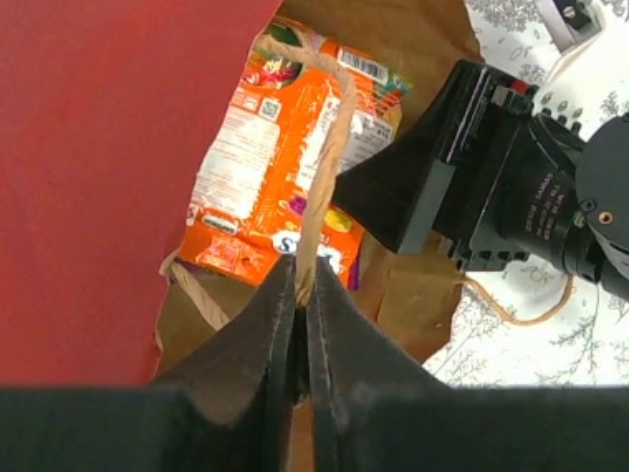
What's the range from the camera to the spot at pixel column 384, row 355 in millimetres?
90 millimeters.
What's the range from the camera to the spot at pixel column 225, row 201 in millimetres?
384 millimeters.
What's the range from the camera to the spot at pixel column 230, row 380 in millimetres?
81 millimeters.
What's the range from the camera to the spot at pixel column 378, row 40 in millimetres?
402 millimeters.
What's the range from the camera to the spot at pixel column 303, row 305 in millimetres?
114 millimeters.
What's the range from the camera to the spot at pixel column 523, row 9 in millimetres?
448 millimeters.
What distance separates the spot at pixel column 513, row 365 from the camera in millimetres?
420 millimeters.
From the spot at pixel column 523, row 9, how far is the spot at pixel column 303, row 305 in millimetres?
406 millimeters.
